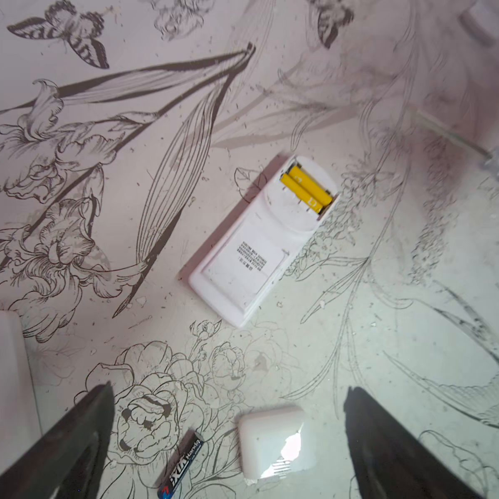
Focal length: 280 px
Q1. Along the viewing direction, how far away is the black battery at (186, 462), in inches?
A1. 7.6 inches.

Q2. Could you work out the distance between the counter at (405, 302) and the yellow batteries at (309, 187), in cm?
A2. 12.7 centimeters.

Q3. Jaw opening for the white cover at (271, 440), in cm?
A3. 5.4 centimeters.

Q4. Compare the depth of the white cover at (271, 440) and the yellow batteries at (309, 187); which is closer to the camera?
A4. The white cover.

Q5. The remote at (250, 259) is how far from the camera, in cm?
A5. 22.2 centimeters.

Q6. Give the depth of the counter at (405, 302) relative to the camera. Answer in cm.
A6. 24.5 centimeters.

